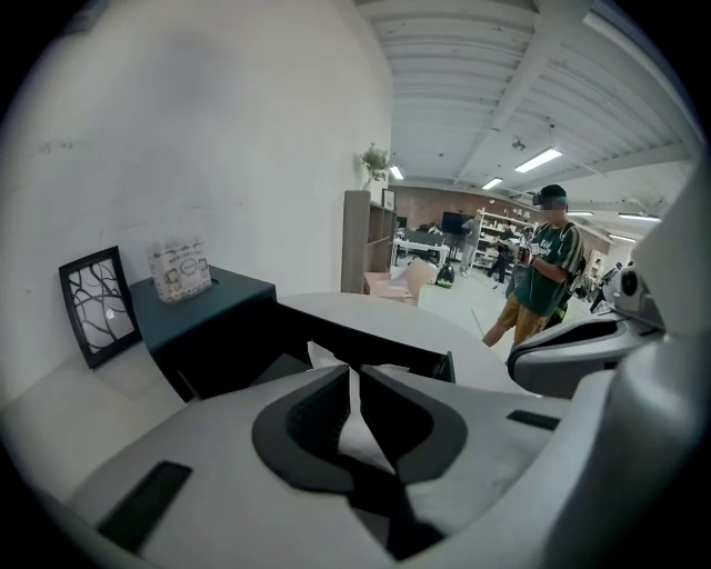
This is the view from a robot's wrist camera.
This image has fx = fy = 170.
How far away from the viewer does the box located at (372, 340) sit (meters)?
approximately 0.156 meters
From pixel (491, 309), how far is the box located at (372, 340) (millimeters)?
approximately 3170 millimeters
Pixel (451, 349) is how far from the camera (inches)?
approximately 8.2 inches
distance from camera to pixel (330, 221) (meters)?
approximately 0.721 meters
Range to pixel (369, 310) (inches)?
approximately 12.1 inches
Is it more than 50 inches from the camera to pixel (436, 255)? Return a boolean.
true
